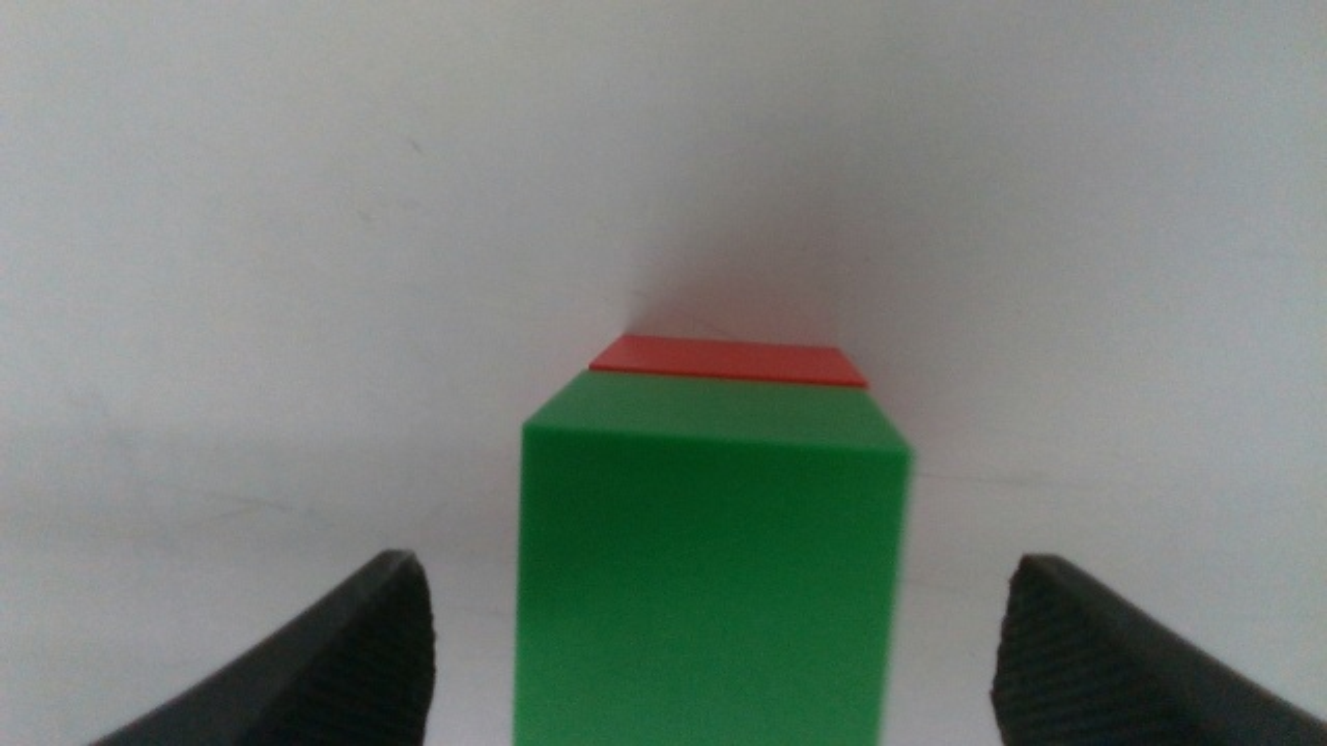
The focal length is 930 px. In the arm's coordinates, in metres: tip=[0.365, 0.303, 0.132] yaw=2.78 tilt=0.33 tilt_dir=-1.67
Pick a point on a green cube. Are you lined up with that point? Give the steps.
Green cube: at (712, 558)
Spot straight below the gripper: (708, 625)
Offset right in the image: about 0.000 m
Offset up in the image: about 0.009 m
Image right, in the arm's axes = (cos(yaw), sin(yaw)) = (cos(2.78), sin(2.78)) = (-0.935, 0.354)
Image up, in the arm's axes = (-sin(yaw), cos(yaw)) = (-0.354, -0.935)
Move = offset right * image right + offset up * image up = 0.000 * (-0.935, 0.354) + 0.009 * (-0.354, -0.935) = (-0.003, -0.008) m
New position = tip + move = (0.365, 0.303) + (-0.003, -0.008) = (0.362, 0.295) m
Distance to move = sqrt((-0.003)^2 + (-0.008)^2) = 0.009 m
Lined up (within 0.02 m)? 0.009 < 0.02, so yes
